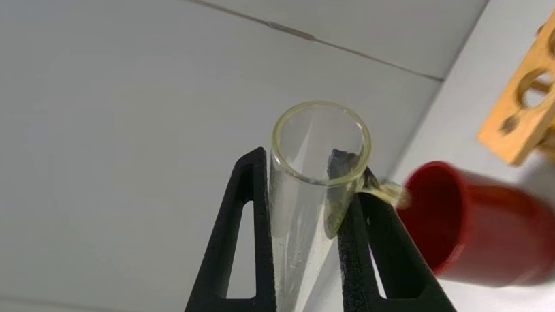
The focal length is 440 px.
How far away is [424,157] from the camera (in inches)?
18.40

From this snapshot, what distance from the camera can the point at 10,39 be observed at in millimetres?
378

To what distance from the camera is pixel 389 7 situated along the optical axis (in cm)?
42.7

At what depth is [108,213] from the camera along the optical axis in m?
0.485

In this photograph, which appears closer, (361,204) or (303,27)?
(361,204)

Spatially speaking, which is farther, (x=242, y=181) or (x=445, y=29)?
(x=445, y=29)

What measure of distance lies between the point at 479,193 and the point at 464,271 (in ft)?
0.171

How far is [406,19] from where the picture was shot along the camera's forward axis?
0.437 metres

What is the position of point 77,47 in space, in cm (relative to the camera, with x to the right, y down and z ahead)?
(-18.0, -9.8, 39.3)

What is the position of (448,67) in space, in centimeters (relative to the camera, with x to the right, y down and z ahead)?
(17.9, -9.3, 47.2)

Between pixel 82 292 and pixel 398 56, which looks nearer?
pixel 398 56

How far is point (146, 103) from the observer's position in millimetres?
430

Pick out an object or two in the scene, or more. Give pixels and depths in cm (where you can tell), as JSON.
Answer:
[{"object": "emptied yellow-stained test tube", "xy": [309, 195]}, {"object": "red cup", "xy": [476, 228], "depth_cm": 27.4}]

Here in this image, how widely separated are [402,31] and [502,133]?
0.211 m

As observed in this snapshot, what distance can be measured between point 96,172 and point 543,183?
1.340 feet

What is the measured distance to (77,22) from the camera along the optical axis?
383mm

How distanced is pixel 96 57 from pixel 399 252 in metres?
0.378

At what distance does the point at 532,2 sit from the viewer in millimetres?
383
